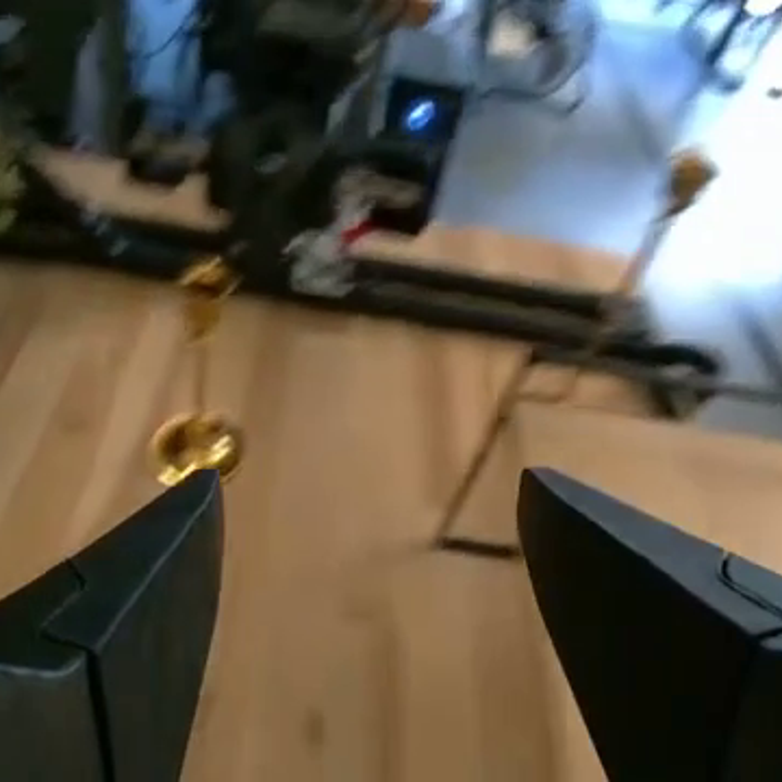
1. In gripper-forward terms, how far away is the gold holder at pixel [196, 444] from the tips?
362 mm
2. Compute the lateral displacement of the gold holder at pixel [196, 444] from the center of the fingertips.
100 mm left
